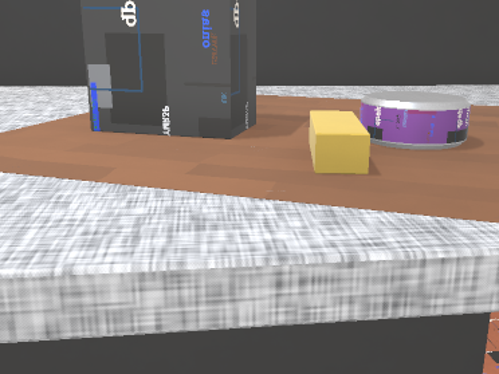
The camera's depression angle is 16 deg.
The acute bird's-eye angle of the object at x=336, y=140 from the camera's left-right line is 86 deg.
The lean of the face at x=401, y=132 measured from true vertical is 0 deg.
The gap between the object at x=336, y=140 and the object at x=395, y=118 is 12 millimeters.
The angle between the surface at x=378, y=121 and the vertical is 0 deg.
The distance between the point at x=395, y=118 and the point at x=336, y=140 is 93 millimeters.
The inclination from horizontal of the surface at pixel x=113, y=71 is 90 deg.
